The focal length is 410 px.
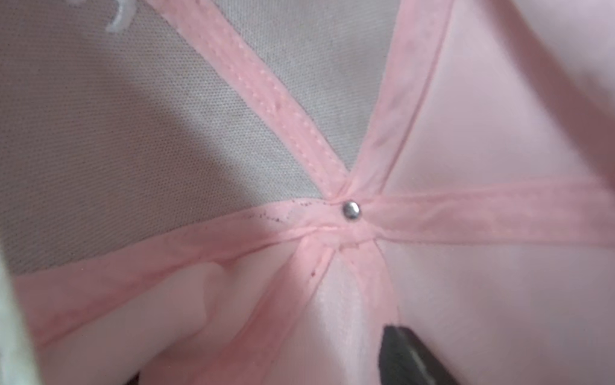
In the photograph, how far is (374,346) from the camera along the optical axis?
7.29 inches

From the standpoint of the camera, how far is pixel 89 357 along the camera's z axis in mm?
81

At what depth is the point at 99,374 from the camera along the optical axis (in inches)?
3.12

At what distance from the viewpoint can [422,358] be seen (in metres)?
0.090

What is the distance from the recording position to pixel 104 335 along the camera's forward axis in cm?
8.7
